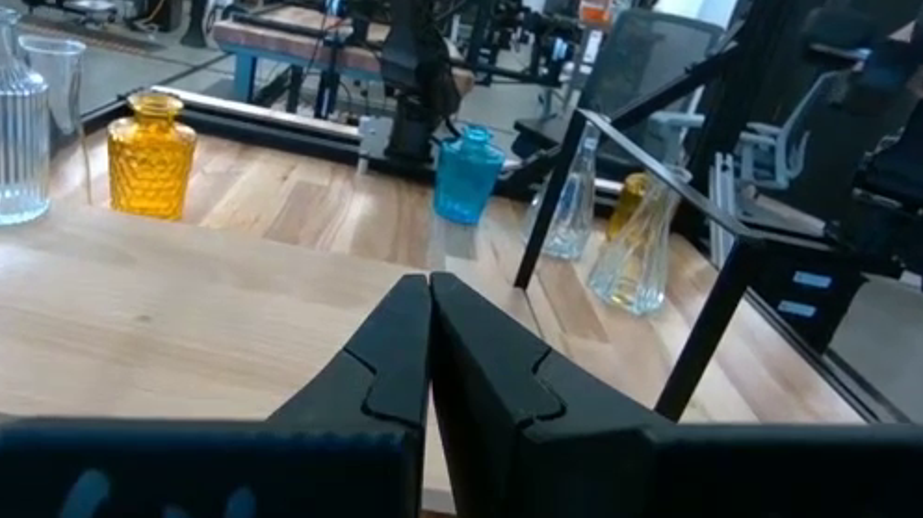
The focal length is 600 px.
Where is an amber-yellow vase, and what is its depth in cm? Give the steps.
Location: (149, 140)
Edges: (109, 146), (191, 160)
Span in the image = sqrt((191 - 109)^2 + (160 - 146)^2) = 83 px
Real span ≈ 6.7 cm
Depth = focal length * real span / span in the image = 600 * 6.7 / 83 = 48.4 cm
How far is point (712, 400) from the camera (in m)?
0.430
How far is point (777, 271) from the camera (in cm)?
78.8
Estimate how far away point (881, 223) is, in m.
0.779
